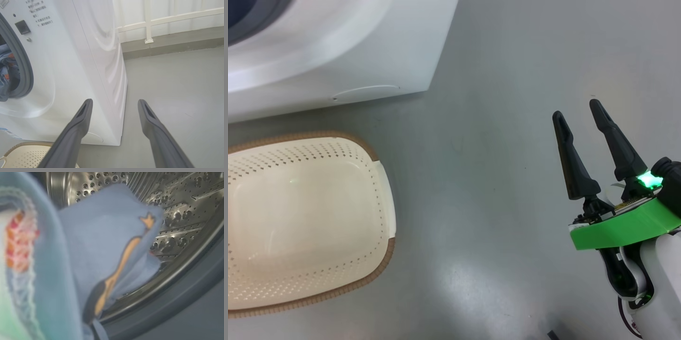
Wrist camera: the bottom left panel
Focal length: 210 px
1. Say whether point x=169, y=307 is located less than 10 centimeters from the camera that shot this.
No
